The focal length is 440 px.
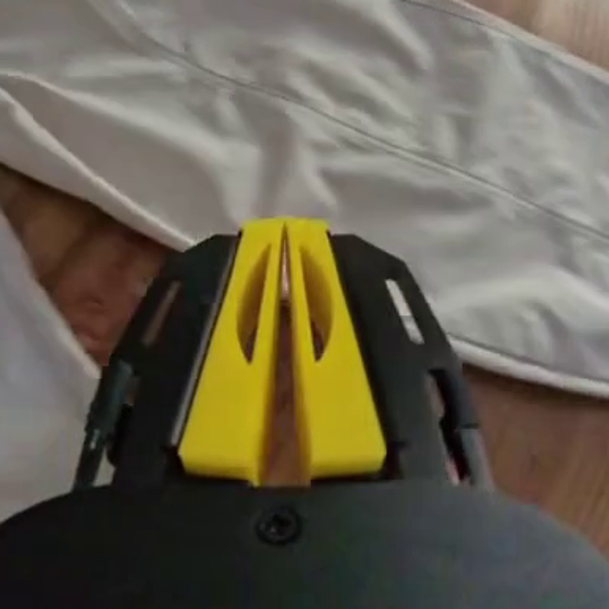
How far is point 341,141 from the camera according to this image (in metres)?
0.243

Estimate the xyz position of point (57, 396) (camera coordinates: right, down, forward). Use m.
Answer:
(-0.120, 0.052, 0.203)

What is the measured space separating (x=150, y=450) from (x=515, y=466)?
0.210 metres

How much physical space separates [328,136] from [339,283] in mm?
176

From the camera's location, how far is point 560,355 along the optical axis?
0.750ft

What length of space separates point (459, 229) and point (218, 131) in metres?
0.150

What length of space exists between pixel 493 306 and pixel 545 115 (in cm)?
14.9

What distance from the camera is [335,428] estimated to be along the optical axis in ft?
0.231

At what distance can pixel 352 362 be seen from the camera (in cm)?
8.0

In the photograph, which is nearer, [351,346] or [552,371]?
[351,346]

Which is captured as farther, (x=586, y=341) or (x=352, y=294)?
(x=586, y=341)

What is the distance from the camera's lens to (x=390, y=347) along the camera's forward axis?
8.2cm

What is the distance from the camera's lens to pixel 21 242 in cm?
22.1

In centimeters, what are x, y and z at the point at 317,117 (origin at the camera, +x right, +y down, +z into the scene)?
(0.9, -11.0, 24.7)

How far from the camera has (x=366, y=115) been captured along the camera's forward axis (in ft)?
0.819

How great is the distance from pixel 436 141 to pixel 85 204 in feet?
0.698

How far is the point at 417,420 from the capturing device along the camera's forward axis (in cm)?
7.2

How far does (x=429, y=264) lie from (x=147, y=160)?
0.551 feet

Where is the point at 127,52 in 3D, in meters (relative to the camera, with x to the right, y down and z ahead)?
(-0.116, -0.156, 0.237)

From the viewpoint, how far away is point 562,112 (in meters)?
0.265

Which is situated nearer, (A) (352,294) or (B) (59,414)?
(A) (352,294)
